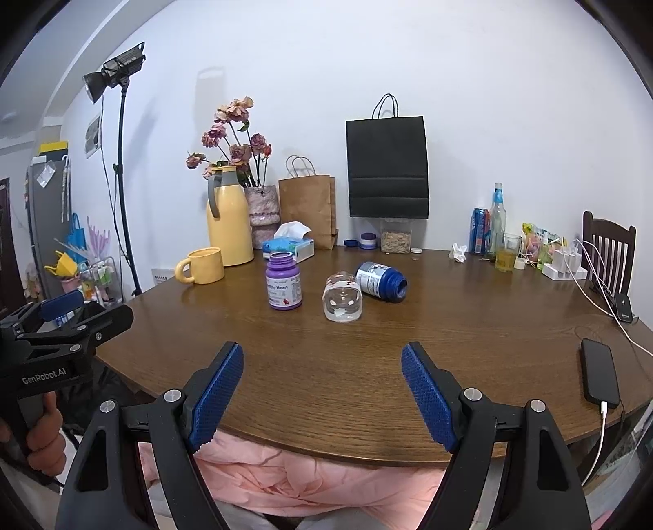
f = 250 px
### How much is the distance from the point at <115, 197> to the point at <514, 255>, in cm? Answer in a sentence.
The point at <514, 255> lies at a distance from the point at <115, 197> of about 214.6 cm.

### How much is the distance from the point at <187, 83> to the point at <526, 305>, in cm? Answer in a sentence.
The point at <526, 305> lies at a distance from the point at <187, 83> of about 158.0 cm.

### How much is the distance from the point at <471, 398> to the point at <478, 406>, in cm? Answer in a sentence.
The point at <478, 406> lies at a distance from the point at <471, 398> of about 0.5 cm.

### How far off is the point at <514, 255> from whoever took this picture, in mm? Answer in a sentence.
The distance between the lens and the point at <514, 255> is 574 mm.

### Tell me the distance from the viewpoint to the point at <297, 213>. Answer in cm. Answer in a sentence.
The distance from the camera to the point at <297, 213> is 88.7 cm.

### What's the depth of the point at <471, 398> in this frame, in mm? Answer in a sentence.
From the viewpoint of this photo, the point at <471, 398> is 69 mm away.

